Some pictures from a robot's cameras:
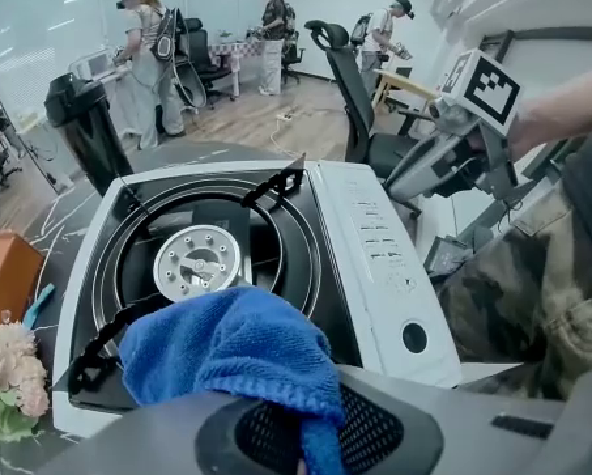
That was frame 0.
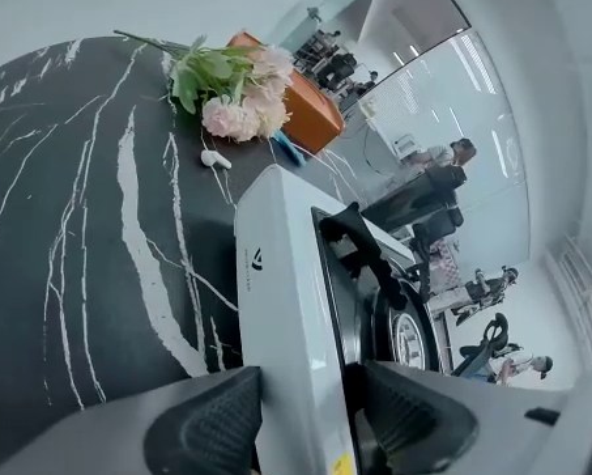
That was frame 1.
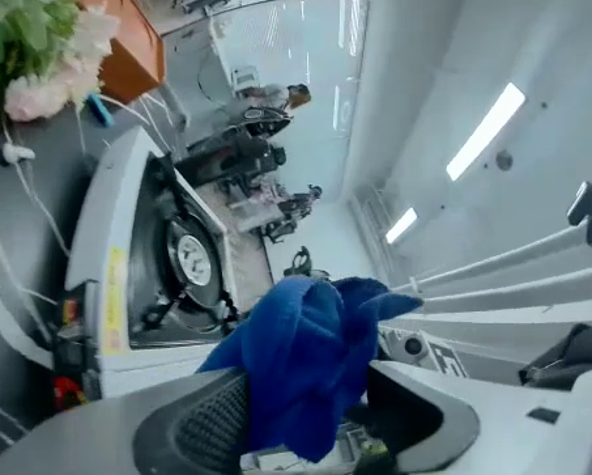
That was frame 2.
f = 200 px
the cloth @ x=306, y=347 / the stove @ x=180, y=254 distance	19.8cm.
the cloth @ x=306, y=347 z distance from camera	8.1cm.
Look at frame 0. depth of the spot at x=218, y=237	15.4cm.
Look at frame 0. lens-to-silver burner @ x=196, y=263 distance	14.5cm.
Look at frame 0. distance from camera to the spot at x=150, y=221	15.9cm.
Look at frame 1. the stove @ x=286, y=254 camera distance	9.2cm.
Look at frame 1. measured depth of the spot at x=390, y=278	10.9cm.
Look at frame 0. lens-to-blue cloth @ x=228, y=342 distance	8.4cm.
